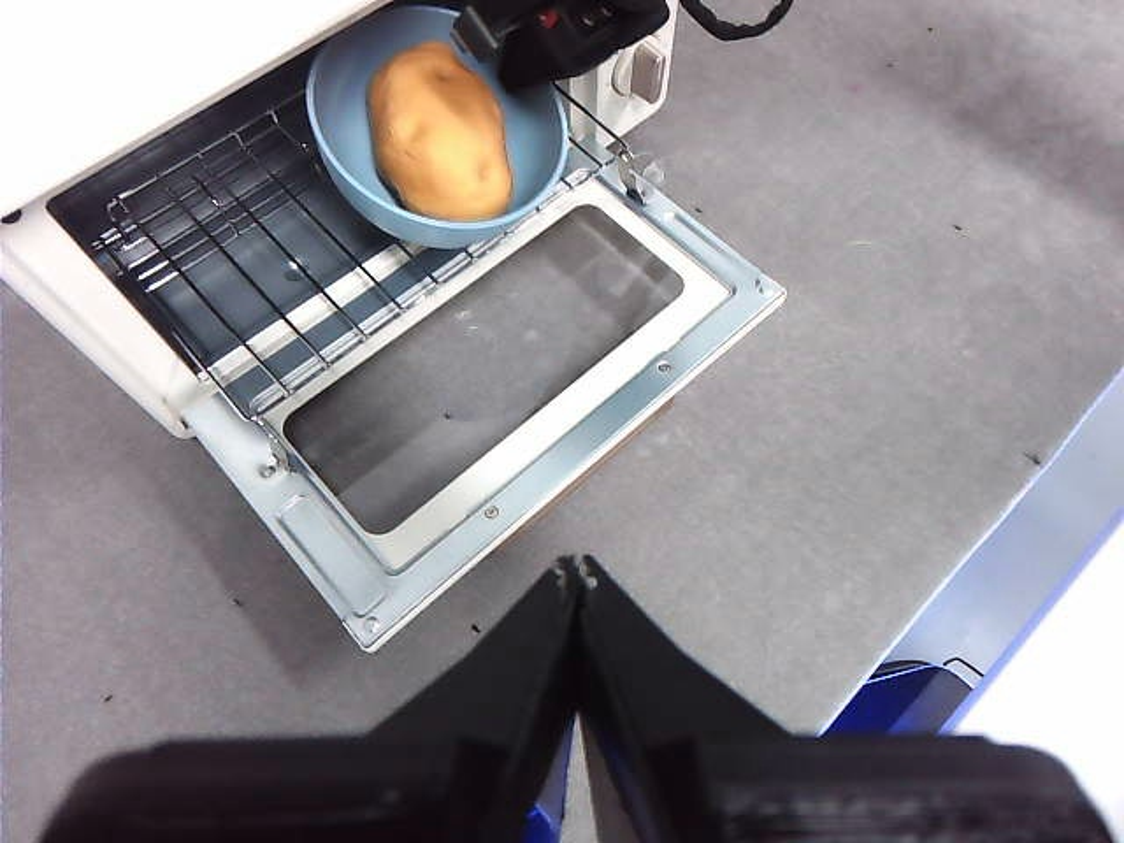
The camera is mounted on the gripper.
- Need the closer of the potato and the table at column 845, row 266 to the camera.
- the potato
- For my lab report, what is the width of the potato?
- 67 millimetres
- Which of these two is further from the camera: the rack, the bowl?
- the rack
